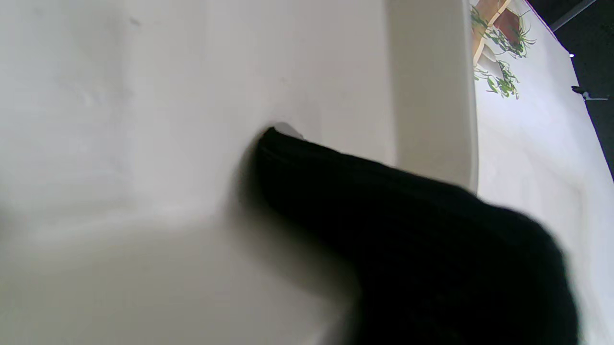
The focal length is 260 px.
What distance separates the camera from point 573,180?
16.73 inches

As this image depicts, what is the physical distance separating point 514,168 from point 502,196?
0.223ft

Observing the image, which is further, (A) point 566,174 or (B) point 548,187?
(A) point 566,174

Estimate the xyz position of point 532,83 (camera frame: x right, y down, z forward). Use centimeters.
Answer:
(46.8, -18.4, 52.1)

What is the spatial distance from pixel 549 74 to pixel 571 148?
0.246 m

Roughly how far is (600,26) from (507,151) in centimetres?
229.9

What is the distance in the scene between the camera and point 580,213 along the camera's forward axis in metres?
0.393

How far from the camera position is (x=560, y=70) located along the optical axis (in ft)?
2.185

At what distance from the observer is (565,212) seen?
1.222ft

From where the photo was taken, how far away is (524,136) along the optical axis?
40.0cm

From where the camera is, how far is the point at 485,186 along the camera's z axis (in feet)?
0.985

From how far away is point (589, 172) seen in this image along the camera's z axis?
0.476 meters

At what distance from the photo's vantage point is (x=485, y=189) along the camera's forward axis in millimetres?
299

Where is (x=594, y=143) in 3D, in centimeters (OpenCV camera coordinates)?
(63.7, -6.7, 55.6)

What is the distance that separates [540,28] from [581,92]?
0.202 meters

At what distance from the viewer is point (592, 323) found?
0.303 meters

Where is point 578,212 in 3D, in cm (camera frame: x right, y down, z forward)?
(42.3, 5.8, 39.1)

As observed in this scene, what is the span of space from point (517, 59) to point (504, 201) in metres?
0.424

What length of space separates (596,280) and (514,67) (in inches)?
15.59
